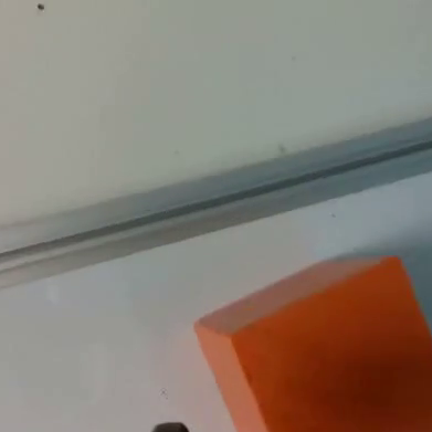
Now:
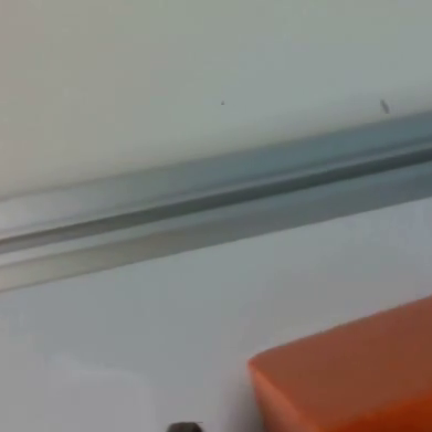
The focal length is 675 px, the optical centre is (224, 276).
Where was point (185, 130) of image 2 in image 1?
[148, 169]
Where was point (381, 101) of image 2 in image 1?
[280, 145]
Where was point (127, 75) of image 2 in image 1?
[107, 136]
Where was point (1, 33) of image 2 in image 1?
[23, 114]
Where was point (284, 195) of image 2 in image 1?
[217, 207]
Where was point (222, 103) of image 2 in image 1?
[171, 150]
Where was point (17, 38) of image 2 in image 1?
[34, 116]
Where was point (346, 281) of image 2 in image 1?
[263, 262]
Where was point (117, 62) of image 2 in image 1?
[100, 128]
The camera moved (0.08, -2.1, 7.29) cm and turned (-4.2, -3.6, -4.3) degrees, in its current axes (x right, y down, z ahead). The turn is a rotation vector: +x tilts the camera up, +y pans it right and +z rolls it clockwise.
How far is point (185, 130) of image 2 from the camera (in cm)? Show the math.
In image 1: (148, 169)
Lens distortion: small
Corrected for the turn = (148, 169) rotated by (4.2, 3.6, 4.3) degrees = (200, 114)
Parallax in y = 114 - 130 = -16 px
Pixels from centre = 114 - 276 = -162 px
Depth = (focal length × move down - pixels from centre × move ahead) / parallax = (675 × (-2.1) - (-162) × 7.29) / (-16) = (-1417.5 - (-1180.98)) / (-16) = -236.52 / (-16) = 14.8 cm
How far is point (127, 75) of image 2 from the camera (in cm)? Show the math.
In image 1: (107, 136)
Lens distortion: small
Corrected for the turn = (107, 136) rotated by (4.2, 3.6, 4.3) degrees = (161, 78)
Parallax in x = 161 - 127 = 34 px
Pixels from centre = 161 - 224 = -63 px
Depth = (focal length × move right - pixels from centre × move ahead) / parallax = (675 × 0.08 - (-63) × 7.29) / 34 = (54 - (-459.27)) / 34 = 513.27 / 34 = 15.1 cm
